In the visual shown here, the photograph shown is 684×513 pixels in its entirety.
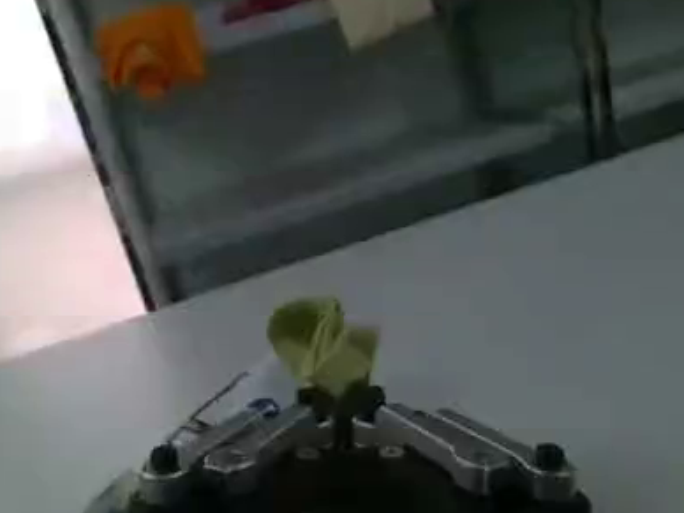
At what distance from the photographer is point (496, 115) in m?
1.514

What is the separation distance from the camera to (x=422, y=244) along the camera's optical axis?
608mm

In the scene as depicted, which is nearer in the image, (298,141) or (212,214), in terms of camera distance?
(212,214)

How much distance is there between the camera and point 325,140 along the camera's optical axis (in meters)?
1.543

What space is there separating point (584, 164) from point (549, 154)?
0.121 meters

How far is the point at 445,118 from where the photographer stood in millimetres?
1620

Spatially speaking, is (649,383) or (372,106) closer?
(649,383)

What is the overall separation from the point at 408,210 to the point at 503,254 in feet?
3.600

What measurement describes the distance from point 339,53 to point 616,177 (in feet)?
3.256

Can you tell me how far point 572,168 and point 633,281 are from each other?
3.139 ft

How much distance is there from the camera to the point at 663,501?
0.247m

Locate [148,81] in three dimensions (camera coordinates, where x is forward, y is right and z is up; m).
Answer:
(1.037, -0.353, 0.319)

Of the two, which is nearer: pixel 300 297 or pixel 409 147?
pixel 300 297

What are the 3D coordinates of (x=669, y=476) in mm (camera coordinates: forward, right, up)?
(259, 141, -95)

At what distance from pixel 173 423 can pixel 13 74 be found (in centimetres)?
145.3

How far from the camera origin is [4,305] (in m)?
1.633

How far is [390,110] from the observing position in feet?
5.158

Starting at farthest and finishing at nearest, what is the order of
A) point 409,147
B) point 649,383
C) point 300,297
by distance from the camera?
point 409,147, point 300,297, point 649,383

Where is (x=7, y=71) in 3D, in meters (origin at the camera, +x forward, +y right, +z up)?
(1.475, -0.886, 0.491)

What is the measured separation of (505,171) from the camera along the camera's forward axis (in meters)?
1.566

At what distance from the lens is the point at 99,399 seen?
45.0cm

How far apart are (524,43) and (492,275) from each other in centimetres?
118.8

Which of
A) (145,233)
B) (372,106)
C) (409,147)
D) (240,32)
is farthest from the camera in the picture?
(372,106)
